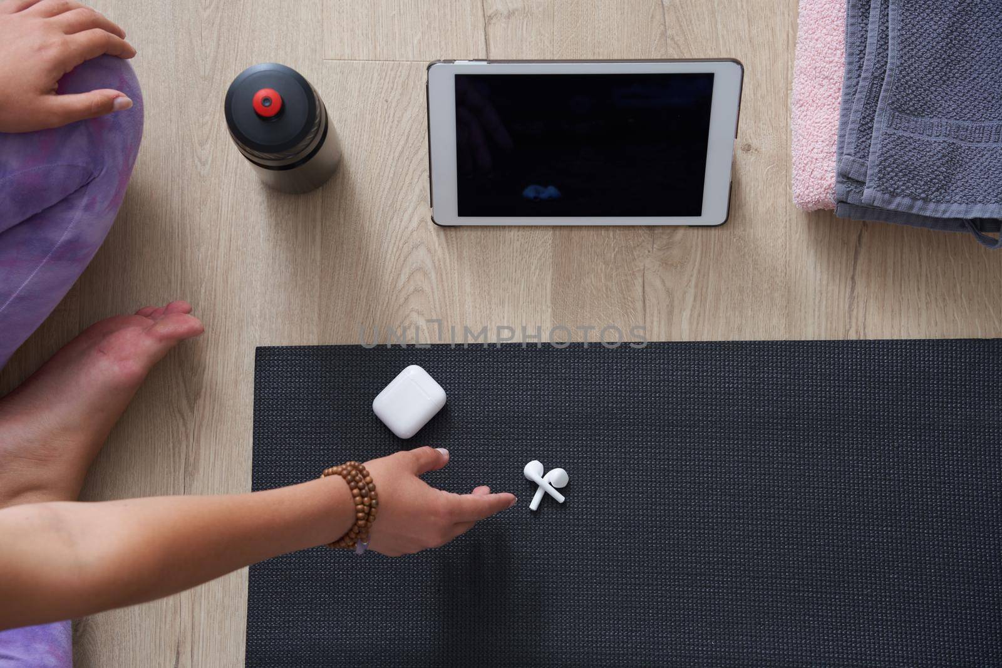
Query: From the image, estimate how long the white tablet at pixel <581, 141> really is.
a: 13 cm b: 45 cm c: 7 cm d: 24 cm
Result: d
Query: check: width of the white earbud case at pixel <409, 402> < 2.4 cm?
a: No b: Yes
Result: a
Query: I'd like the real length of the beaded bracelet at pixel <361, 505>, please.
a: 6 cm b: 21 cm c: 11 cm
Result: a
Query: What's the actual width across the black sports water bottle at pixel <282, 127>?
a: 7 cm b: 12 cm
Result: a
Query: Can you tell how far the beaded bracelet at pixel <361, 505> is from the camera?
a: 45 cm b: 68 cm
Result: b
